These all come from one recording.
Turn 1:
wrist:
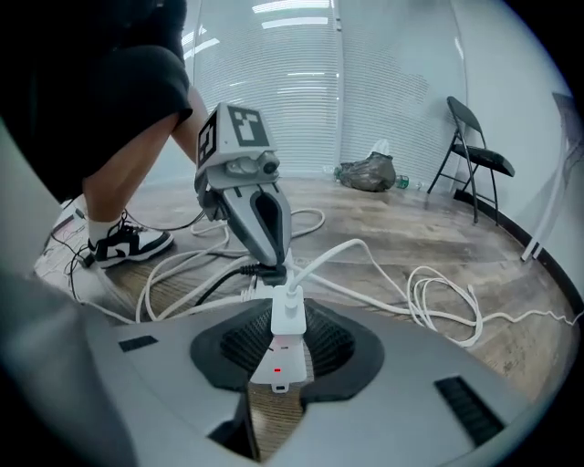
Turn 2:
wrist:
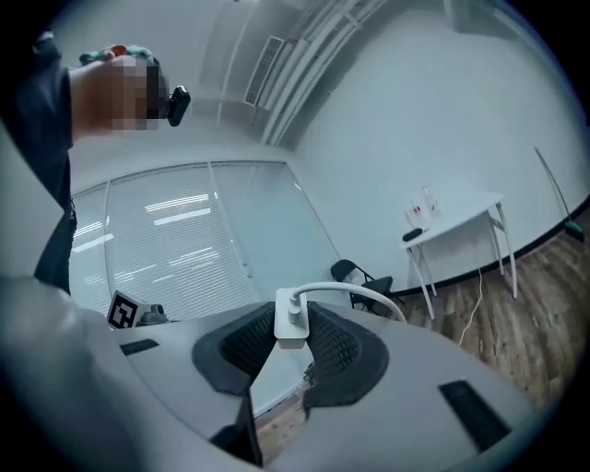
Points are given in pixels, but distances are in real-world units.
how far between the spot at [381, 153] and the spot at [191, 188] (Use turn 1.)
Around 1293 millimeters.
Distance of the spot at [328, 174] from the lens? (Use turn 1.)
Around 932 millimeters.
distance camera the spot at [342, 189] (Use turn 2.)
Around 1731 millimeters.
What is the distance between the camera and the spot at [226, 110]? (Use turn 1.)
Around 125 millimeters.
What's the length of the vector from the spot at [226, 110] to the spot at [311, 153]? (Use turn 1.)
Around 909 millimeters.
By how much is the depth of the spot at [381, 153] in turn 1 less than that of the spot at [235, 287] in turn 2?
405 millimeters.
